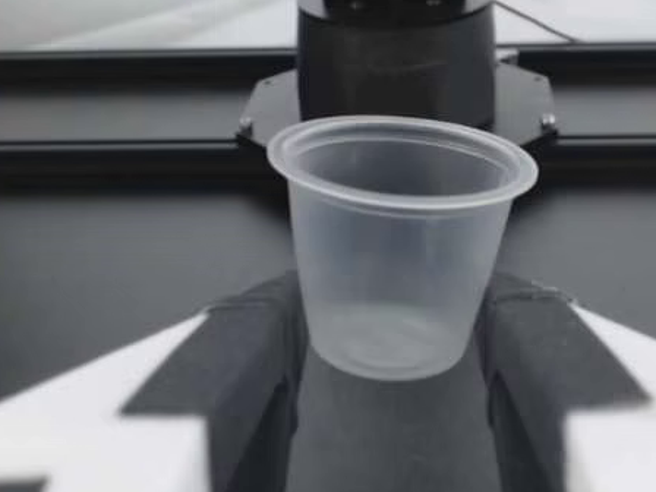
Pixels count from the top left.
- Between the surface at (183, 34) and the surface at (195, 170), what's closest to the camera?
- the surface at (195, 170)
- Can you estimate how far the surface at (57, 233) is from the surface at (195, 170) (millimeters)?
- 94 millimetres
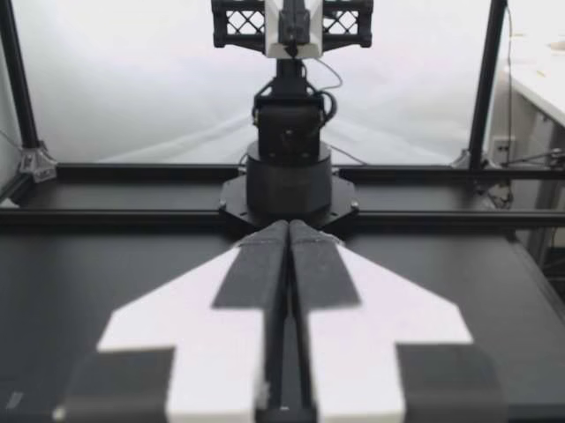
- Between the surface at (399, 229) and the surface at (497, 109), what's closest to the camera?
- the surface at (399, 229)
- Can you estimate how far the surface at (497, 109) is from the surface at (17, 289) (millimeters)?
- 873 millimetres
